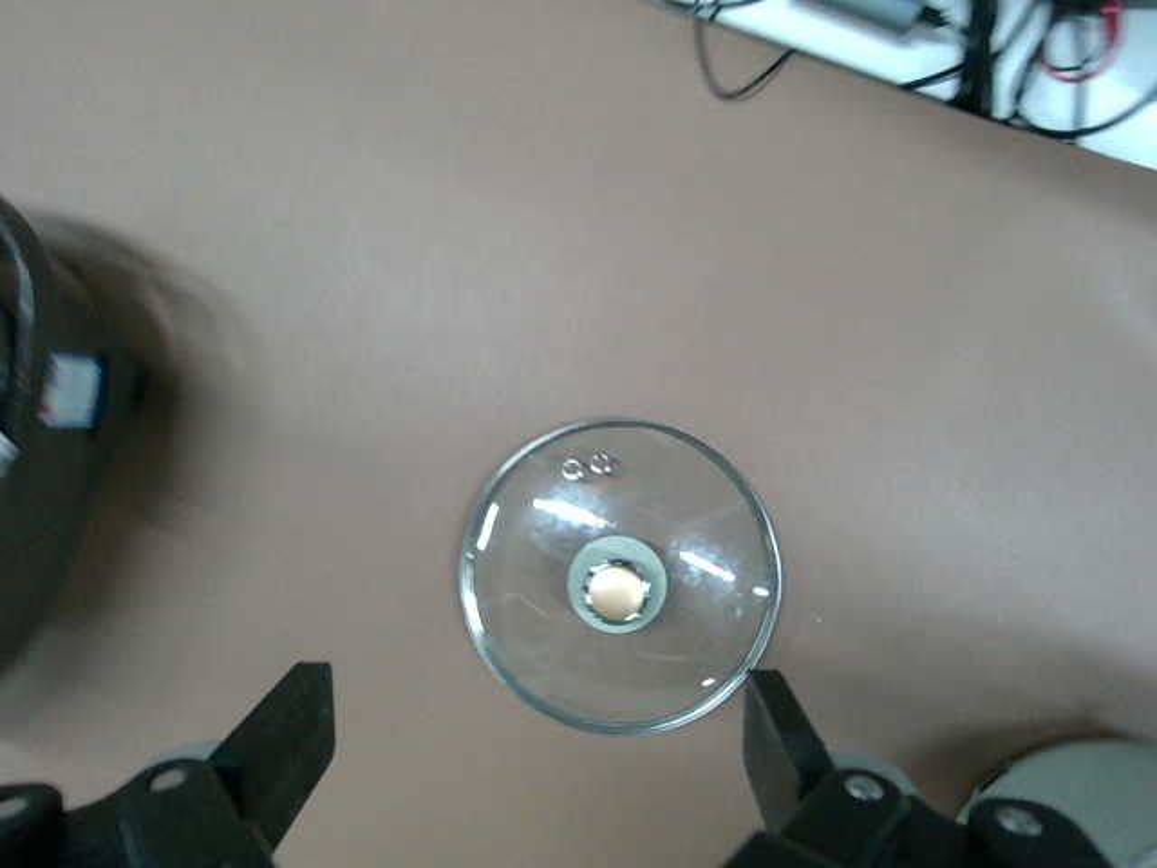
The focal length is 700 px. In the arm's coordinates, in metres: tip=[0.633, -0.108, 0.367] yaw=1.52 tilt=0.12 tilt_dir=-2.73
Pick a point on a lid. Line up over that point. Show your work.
Lid: at (620, 556)
Going straight down, the gripper lands at: (598, 532)
Offset right in the picture ≈ 0.018 m
Offset up in the picture ≈ -0.013 m
Picture right, in the arm's axes = (cos(yaw), sin(yaw)) = (cos(1.52), sin(1.52)) = (0.051, 0.999)
Picture up, in the arm's axes = (-sin(yaw), cos(yaw)) = (-0.999, 0.051)
Move = offset right × picture right + offset up × picture up = 0.018 × (0.051, 0.999) + (-0.013) × (-0.999, 0.051) = (0.014, 0.017) m
Target = tip + move = (0.633, -0.108) + (0.014, 0.017) = (0.647, -0.091) m
Distance to move = √(0.014² + 0.017²) = 0.022 m
Lined up already (within 0.02 m)? 0.022 ≥ 0.02, so no
